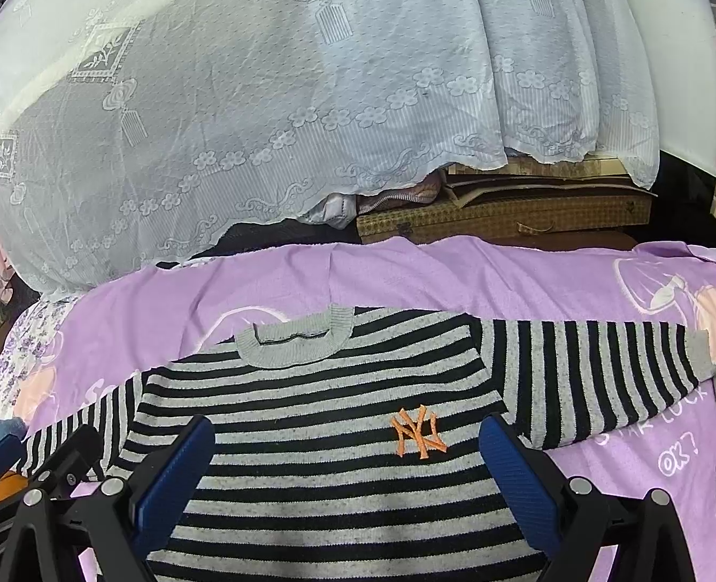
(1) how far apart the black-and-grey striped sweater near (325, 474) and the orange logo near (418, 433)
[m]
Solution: Close to 0.091 m.
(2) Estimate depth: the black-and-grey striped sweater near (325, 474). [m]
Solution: 0.251 m, roughly.
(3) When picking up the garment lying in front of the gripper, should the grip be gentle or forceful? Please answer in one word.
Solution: Gentle
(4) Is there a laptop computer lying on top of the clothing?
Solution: No, there is no laptop computer on the clothing.
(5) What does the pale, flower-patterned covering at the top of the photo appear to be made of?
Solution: Thin, lace-like fabric
